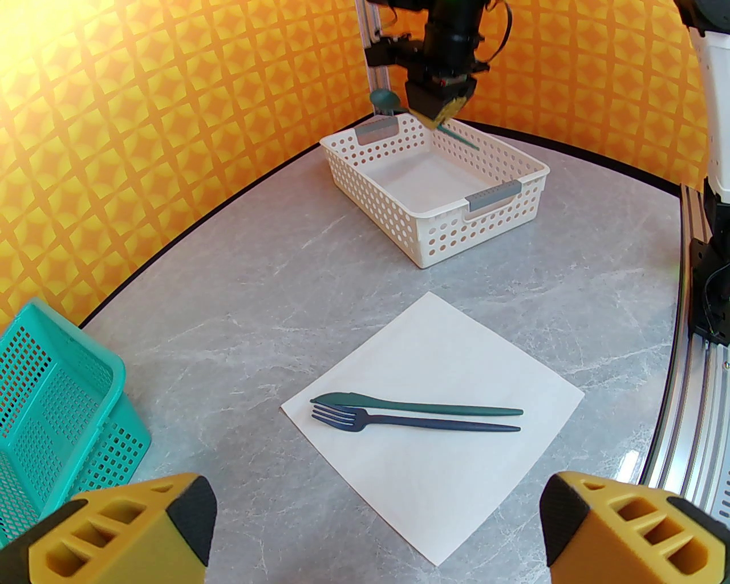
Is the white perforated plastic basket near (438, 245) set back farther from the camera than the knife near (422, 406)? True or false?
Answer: True
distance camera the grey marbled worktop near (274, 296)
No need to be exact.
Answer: Close to 45 centimeters.
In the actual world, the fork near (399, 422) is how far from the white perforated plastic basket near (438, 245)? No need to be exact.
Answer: I'd say 21 centimeters.
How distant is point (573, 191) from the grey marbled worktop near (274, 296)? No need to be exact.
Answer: Roughly 47 centimeters in a straight line.
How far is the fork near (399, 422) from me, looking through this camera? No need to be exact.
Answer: Roughly 31 centimeters.
